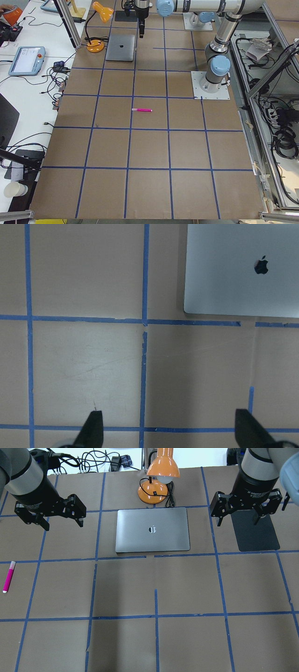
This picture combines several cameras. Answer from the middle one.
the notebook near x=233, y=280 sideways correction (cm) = 16 right
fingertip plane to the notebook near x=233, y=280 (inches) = 12
